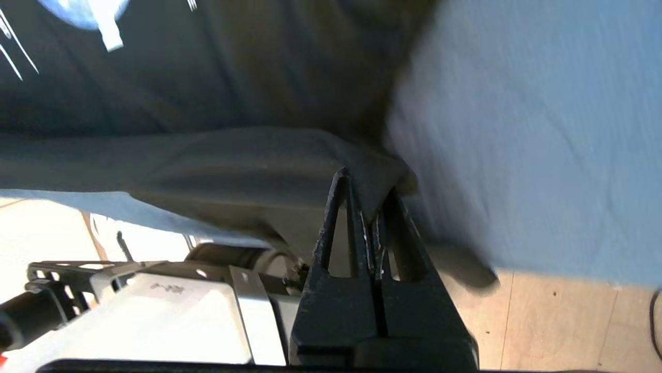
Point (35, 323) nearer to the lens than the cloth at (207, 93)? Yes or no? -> No
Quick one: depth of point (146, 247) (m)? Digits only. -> 1.167
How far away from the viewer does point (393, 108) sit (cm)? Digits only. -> 18.0
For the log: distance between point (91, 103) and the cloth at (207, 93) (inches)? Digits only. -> 4.6
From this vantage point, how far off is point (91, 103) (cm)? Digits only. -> 25.9
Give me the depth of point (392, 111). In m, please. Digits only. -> 0.182
